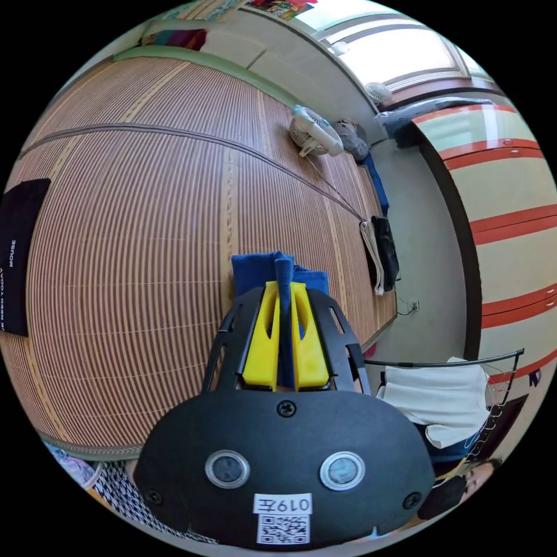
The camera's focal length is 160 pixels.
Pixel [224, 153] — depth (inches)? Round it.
20
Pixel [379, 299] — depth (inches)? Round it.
57
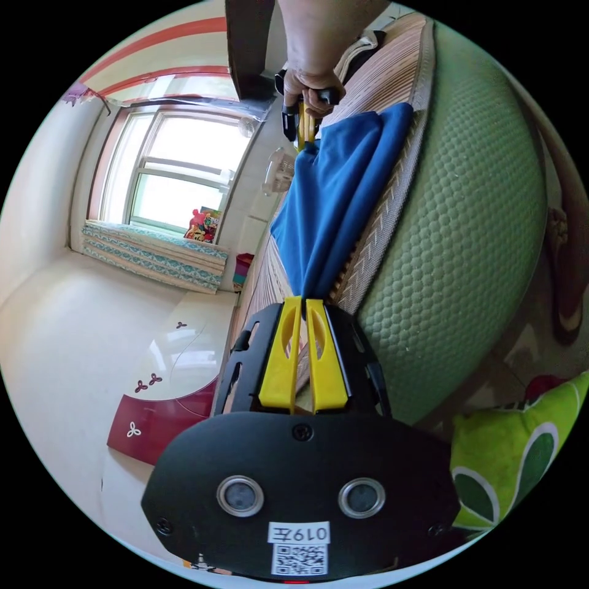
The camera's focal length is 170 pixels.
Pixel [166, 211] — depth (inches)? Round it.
113
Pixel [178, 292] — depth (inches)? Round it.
119
